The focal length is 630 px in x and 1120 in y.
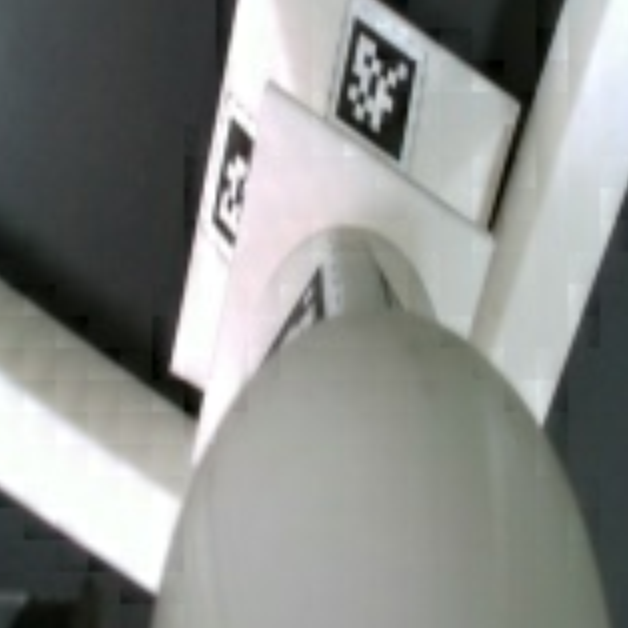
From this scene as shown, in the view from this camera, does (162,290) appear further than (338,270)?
Yes

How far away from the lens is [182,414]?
0.703ft

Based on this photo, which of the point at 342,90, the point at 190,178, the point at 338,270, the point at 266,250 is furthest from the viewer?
the point at 190,178

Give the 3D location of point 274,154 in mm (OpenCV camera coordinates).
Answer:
(-9, -20, 139)

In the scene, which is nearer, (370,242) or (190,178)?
(370,242)

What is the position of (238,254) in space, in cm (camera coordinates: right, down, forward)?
(-1.7, -0.8, 14.4)

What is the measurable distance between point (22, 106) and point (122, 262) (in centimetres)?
4.0

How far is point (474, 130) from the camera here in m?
0.186

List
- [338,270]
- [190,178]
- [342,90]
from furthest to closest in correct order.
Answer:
1. [190,178]
2. [342,90]
3. [338,270]

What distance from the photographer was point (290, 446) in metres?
0.077

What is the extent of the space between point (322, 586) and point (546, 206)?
0.408 feet

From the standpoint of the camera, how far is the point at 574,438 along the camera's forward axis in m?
0.217

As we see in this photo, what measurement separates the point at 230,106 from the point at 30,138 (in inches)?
2.58

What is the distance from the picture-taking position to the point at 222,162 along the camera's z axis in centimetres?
19.4

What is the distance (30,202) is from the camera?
208 mm

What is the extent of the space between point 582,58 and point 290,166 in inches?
3.21

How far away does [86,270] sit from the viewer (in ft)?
0.696

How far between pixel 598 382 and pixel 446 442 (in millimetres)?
160

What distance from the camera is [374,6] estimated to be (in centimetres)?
18.5

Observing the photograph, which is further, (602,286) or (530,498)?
(602,286)

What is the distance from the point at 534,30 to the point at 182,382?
0.131 meters

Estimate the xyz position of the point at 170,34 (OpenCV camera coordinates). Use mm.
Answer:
(-44, -48, 197)

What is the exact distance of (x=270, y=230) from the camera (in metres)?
0.143
